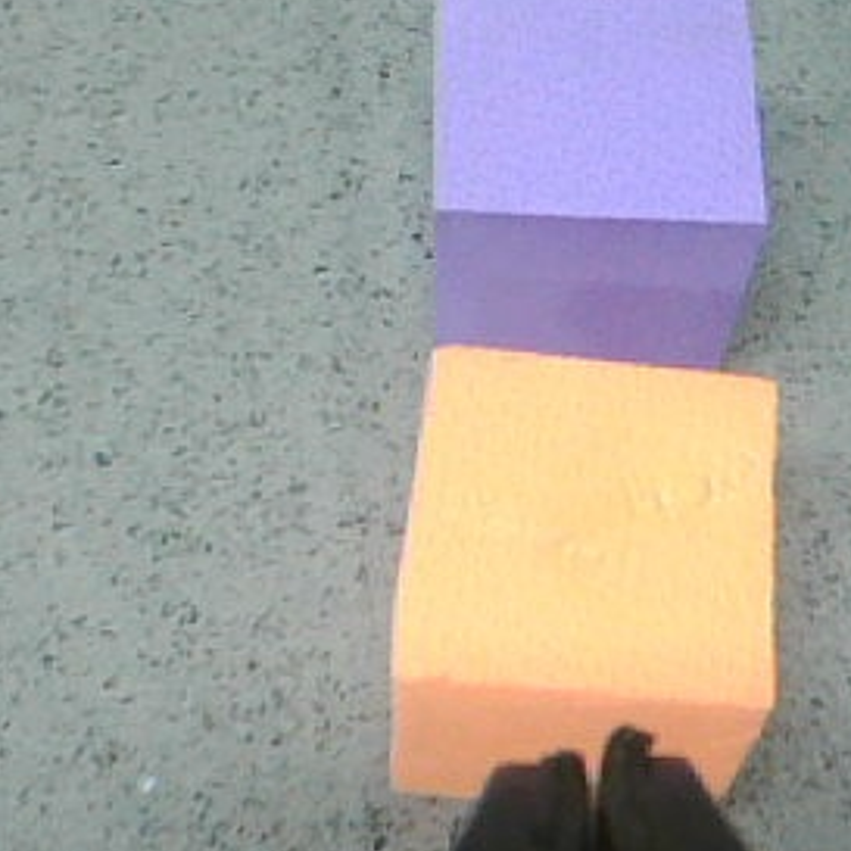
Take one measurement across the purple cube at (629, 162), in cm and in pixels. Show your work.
Actual size ~ 6.0 cm
Opposite edges: (434, 158), (761, 166)
Apparent size = sqrt((761 - 434)**2 + (166 - 158)**2) = 327 px
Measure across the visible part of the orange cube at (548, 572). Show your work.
Actual size ~ 5.9 cm
Opposite edges: (400, 572), (771, 572)
Apparent size = 771 - 400 = 371 px
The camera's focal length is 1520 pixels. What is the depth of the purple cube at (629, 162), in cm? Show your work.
Depth = focal length * actual size / apparent size = 1520 * 6.0 / 327 = 27.9 cm
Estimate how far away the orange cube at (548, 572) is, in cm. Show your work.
Depth = focal length * actual size / apparent size = 1520 * 5.9 / 371 = 24.2 cm
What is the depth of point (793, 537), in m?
0.32
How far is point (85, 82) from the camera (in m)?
0.35
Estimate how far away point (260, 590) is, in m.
0.30
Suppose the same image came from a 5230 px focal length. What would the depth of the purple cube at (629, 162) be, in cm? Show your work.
Depth = focal length * actual size / apparent size = 5230 * 6.0 / 327 = 96.0 cm
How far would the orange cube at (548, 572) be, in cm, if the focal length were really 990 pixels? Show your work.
Depth = focal length * actual size / apparent size = 990 * 5.9 / 371 = 15.7 cm
